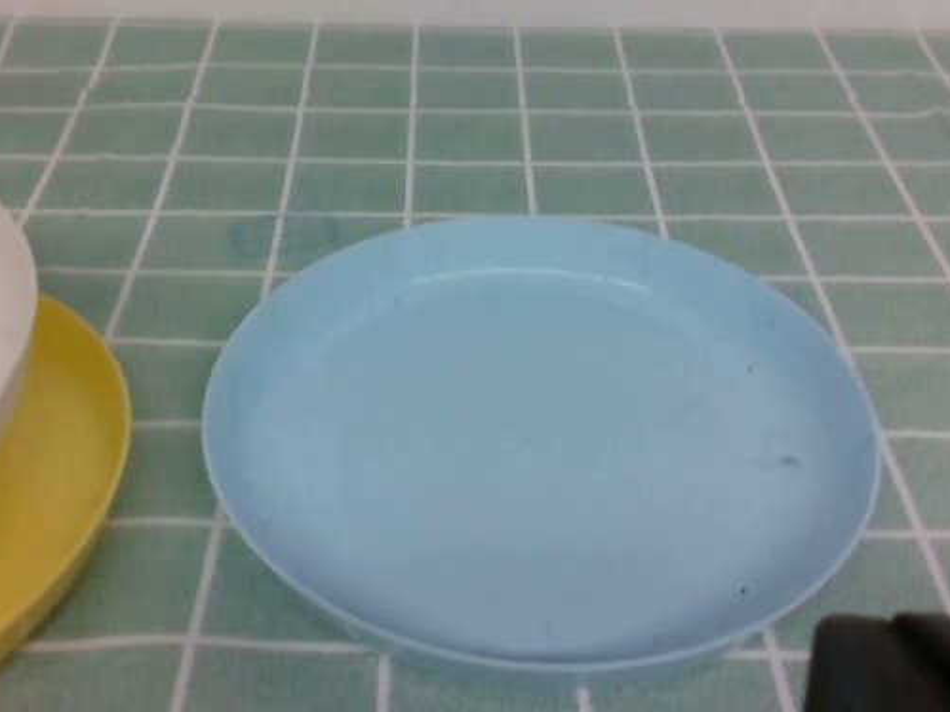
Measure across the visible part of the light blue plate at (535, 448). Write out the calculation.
Real span ~ 18.7 cm
Opposite edges: (205, 438), (879, 458)
Span in the image = sqrt((879 - 205)**2 + (458 - 438)**2) = 674 px
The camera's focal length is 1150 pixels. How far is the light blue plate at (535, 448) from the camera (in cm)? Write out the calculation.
Depth = focal length * real span / span in the image = 1150 * 18.7 / 674 = 31.9 cm
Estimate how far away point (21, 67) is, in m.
0.504
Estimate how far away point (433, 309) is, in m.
0.385
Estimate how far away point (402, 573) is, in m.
0.304
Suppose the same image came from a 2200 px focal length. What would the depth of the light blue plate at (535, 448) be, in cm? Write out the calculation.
Depth = focal length * real span / span in the image = 2200 * 18.7 / 674 = 61.0 cm
